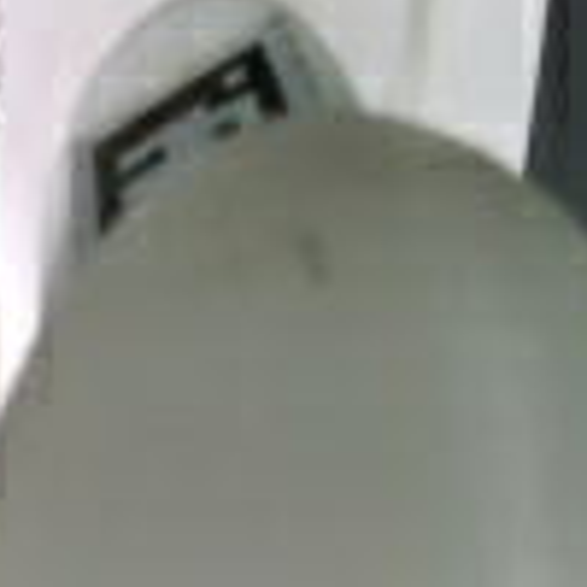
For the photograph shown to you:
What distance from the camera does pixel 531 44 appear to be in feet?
0.562

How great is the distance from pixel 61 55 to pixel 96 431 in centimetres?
7.1

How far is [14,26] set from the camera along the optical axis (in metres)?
0.120

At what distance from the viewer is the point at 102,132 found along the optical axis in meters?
0.092

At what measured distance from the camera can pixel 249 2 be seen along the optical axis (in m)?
0.110

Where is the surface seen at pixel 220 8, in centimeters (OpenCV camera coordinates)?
(-0.9, -1.9, 10.8)

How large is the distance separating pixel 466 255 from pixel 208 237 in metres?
0.017

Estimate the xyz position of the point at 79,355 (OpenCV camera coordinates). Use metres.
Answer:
(-0.014, 0.002, 0.061)

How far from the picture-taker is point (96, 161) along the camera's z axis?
0.291 feet

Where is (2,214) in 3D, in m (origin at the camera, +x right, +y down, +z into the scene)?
(-0.041, -0.006, 0.128)

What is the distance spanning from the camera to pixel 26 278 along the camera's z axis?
13.1 cm

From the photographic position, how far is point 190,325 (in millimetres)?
59

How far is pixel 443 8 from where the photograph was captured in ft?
0.547

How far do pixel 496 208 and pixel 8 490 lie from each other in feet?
0.113

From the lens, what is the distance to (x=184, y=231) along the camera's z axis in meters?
0.063
